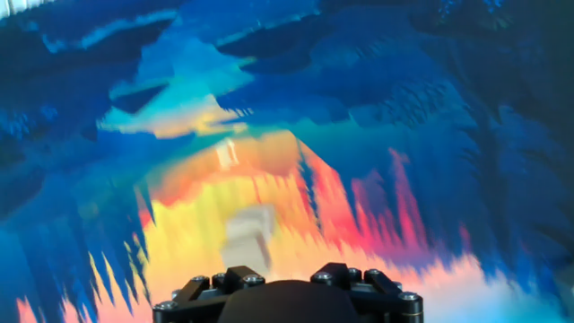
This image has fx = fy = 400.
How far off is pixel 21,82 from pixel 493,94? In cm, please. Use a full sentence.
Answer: Pixel 493,94 and pixel 21,82 are 51.1 cm apart.
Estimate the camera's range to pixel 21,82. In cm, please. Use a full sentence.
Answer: Pixel 21,82 has a depth from the camera of 44.4 cm.
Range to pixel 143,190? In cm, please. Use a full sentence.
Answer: Seen from the camera, pixel 143,190 lies at a depth of 45.2 cm.
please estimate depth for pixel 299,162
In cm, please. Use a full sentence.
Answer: The depth of pixel 299,162 is 44.5 cm.
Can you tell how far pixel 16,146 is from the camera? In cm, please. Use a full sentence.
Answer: The camera depth at pixel 16,146 is 45.1 cm.
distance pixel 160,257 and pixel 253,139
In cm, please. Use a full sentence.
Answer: distance from pixel 160,257 to pixel 253,139 is roughly 17.0 cm
